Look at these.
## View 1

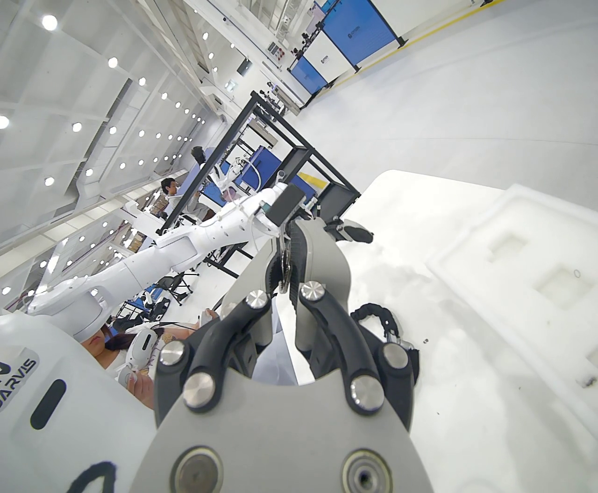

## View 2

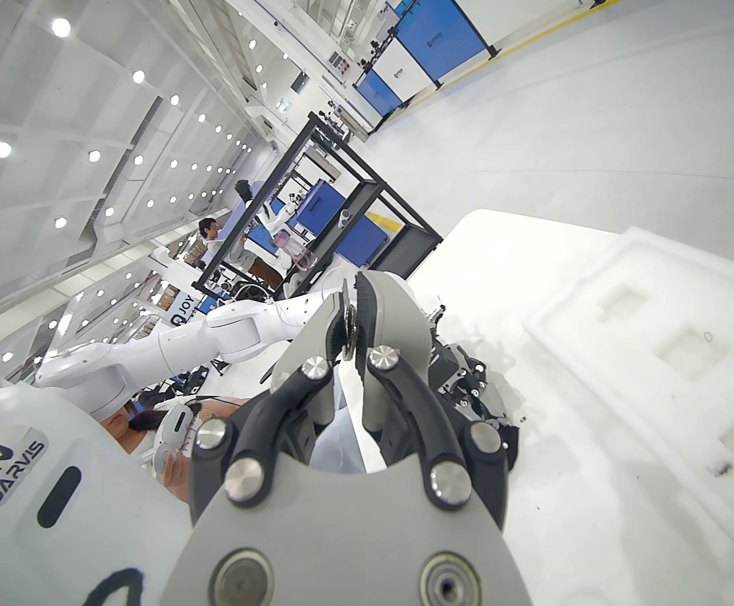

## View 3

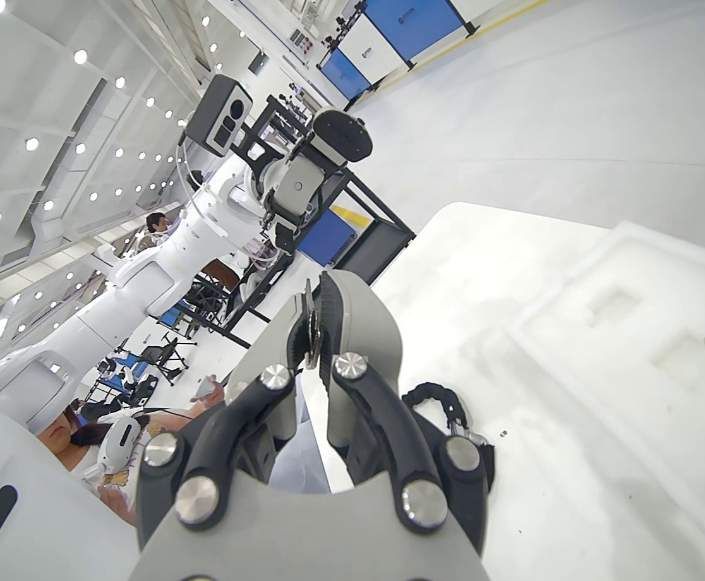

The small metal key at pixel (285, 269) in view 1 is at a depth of twelve centimetres.
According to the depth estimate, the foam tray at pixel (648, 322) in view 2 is twenty-nine centimetres from the camera.
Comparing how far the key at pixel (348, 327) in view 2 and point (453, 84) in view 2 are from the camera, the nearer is the key at pixel (348, 327) in view 2.
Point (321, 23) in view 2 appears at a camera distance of five hundred forty-eight centimetres.
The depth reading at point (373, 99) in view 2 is five hundred seventy centimetres.
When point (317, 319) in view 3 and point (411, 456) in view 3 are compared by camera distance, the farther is point (317, 319) in view 3.
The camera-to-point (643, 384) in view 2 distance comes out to twenty-seven centimetres.
